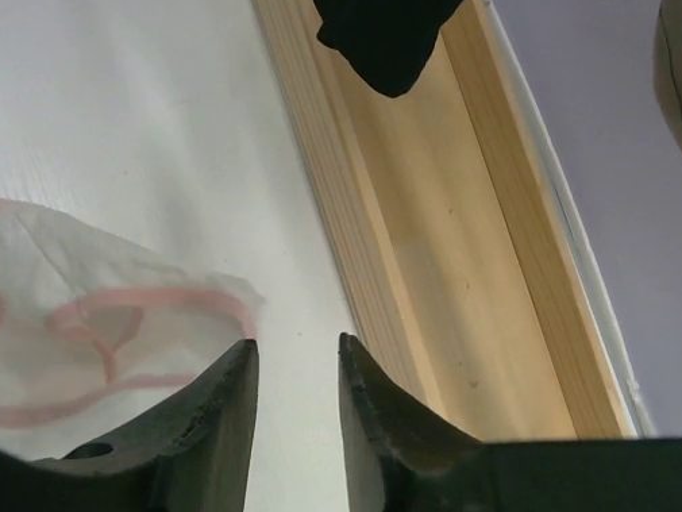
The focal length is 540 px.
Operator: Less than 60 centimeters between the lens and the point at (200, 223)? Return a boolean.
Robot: True
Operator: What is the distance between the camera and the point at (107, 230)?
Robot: 33.0 centimeters.
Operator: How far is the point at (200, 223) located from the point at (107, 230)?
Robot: 6.3 centimeters.
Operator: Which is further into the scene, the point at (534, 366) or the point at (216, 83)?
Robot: The point at (534, 366).
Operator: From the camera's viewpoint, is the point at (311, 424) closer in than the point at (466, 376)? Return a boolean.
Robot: True
